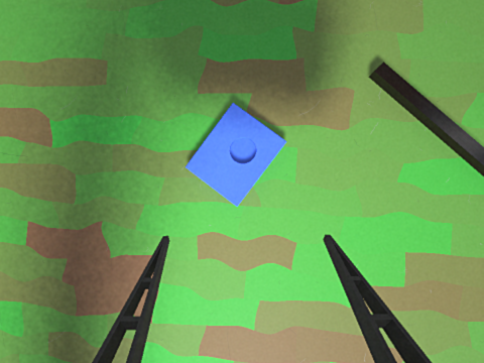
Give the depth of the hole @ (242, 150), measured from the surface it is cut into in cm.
0.4 cm
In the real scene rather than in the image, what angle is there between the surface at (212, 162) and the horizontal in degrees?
0 deg
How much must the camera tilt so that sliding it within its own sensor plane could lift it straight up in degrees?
87 deg
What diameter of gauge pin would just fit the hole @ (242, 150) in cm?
2.3 cm
